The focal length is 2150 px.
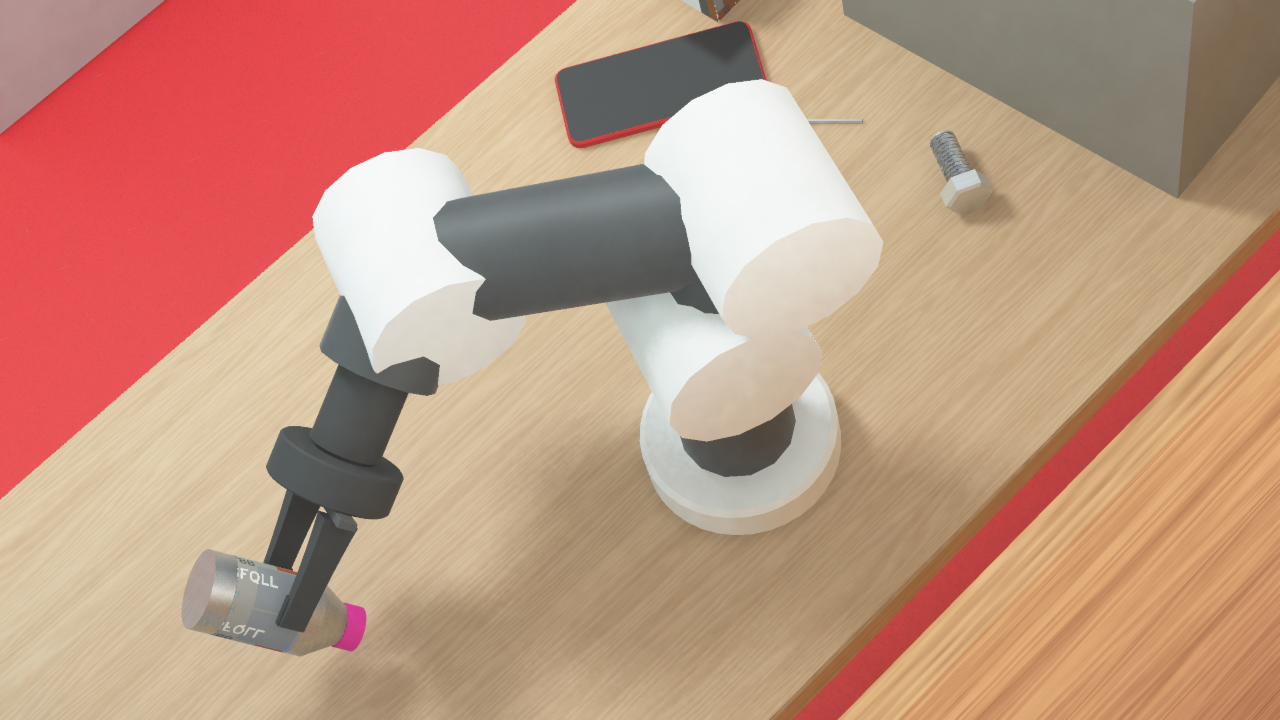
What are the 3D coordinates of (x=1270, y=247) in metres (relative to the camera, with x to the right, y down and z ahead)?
(0.668, -0.119, 2.277)

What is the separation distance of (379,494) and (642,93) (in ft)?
1.436

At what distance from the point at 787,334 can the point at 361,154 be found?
1.355 m

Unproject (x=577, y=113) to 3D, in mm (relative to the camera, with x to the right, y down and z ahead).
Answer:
(-48, -188, 1639)

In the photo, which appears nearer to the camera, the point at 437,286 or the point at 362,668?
the point at 437,286

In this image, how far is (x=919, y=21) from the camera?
1.582m

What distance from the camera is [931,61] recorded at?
1.615 m

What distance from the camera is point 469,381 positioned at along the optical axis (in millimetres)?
1547

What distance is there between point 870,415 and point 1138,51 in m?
0.302

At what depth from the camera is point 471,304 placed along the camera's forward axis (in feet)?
4.308

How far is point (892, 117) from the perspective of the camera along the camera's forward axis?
1598 mm

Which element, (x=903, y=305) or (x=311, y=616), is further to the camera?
(x=903, y=305)

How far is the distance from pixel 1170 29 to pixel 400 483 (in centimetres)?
57.1

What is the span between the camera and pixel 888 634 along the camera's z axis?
2.135 meters

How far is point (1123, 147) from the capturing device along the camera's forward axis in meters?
1.520

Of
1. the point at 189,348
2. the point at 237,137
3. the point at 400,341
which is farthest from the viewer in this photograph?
the point at 237,137

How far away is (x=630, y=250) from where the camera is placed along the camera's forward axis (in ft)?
4.125
